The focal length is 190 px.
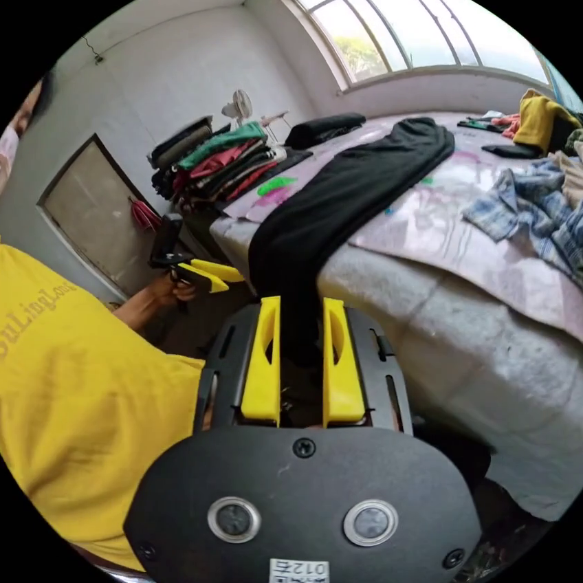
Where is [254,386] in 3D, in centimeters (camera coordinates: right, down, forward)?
(-1.4, 3.5, 6.6)

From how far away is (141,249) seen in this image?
6.080ft

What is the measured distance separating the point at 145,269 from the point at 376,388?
2642 mm

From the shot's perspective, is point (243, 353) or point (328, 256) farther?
point (328, 256)

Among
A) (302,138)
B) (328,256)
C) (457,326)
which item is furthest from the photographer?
(302,138)

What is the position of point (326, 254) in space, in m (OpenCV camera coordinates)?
(0.052, -0.055, 0.284)

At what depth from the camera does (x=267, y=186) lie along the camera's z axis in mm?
726

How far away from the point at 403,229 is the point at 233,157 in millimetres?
875

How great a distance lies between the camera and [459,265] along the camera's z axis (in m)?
0.159

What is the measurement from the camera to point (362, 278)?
8.94 inches

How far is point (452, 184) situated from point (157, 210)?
8.057 feet

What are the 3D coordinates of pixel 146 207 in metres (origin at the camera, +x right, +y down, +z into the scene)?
(-1.572, -0.919, 1.650)

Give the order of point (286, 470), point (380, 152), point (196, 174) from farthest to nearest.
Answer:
point (196, 174) > point (380, 152) > point (286, 470)

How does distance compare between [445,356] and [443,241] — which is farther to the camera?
[443,241]

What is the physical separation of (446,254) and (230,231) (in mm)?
555

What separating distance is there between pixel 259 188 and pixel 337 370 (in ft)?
2.752

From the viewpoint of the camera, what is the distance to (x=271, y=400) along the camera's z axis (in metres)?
0.062

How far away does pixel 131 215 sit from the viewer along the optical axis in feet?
5.457

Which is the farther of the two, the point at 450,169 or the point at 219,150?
the point at 219,150

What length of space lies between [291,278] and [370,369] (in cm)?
25.0

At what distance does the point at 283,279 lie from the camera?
33.0 centimetres

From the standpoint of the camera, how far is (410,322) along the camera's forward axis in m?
0.172

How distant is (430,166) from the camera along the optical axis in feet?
1.065
